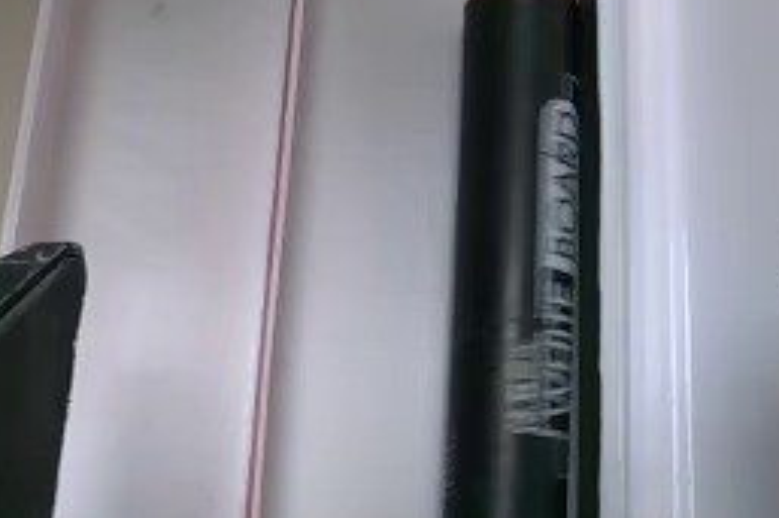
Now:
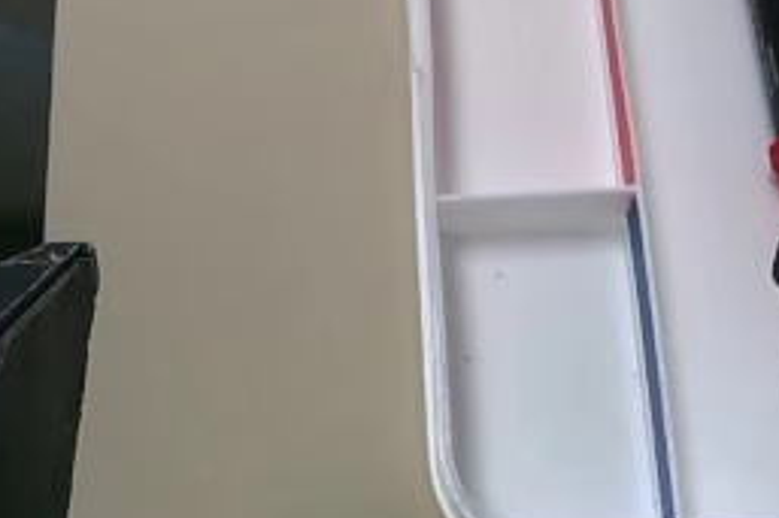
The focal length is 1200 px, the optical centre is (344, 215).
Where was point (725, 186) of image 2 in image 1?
out of view
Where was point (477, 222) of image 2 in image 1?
out of view
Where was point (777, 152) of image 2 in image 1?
out of view
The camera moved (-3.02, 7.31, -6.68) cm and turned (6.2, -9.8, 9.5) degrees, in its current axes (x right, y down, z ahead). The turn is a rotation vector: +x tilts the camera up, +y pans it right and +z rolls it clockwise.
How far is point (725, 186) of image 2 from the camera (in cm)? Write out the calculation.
In image 1: out of view, so can't triangulate
Depth by eye ≈ 22.0 cm
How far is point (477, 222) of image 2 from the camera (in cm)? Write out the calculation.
In image 1: out of view, so can't triangulate
Depth by eye ≈ 22.0 cm
